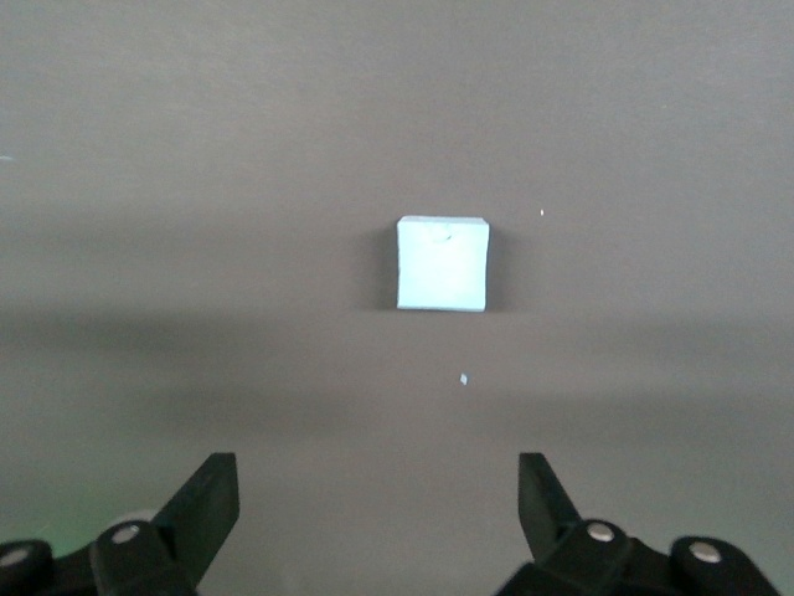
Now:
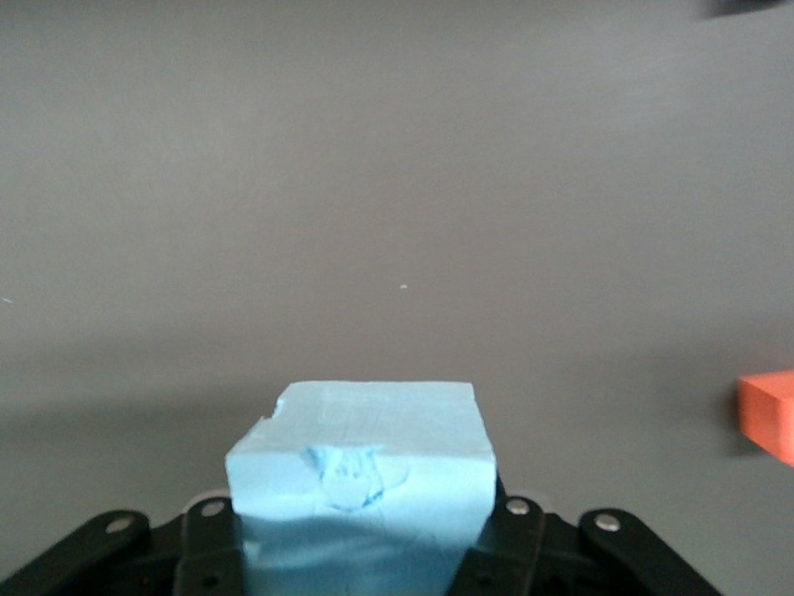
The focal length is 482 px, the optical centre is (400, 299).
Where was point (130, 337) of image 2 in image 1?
[173, 229]
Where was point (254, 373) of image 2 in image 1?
[330, 298]
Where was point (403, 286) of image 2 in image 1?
[544, 211]
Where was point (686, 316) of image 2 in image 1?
out of view
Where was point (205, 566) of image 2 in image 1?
on the gripper
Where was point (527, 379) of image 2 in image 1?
[672, 350]
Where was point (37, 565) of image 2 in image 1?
on the gripper
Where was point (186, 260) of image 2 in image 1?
[262, 135]
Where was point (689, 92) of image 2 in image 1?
out of view
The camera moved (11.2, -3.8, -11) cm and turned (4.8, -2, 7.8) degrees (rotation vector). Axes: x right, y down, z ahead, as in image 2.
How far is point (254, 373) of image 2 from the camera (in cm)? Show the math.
In image 1: (330, 298)
Lens distortion: small
With the camera's turn undone = (330, 298) rotated by (-4.8, 2, -7.8) degrees = (350, 347)
Parallax in x = 350 - 254 = 96 px
Pixels from centre = 350 - 400 = -50 px
Depth = (focal length × move right - pixels from centre × move ahead) / parallax = (482 × 11.2 - (-50) × (-11)) / 96 = (5398.4 - 550) / 96 = 4848.4 / 96 = 50.5 cm
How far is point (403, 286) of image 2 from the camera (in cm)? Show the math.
In image 1: (544, 211)
Lens distortion: small
With the camera's turn undone = (544, 211) rotated by (-4.8, 2, -7.8) degrees = (550, 232)
Parallax in x = 550 - 403 = 147 px
Pixels from centre = 550 - 400 = 150 px
Depth = (focal length × move right - pixels from centre × move ahead) / parallax = (482 × 11.2 - 150 × (-11)) / 147 = (5398.4 - (-1650)) / 147 = 7048.4 / 147 = 47.9 cm
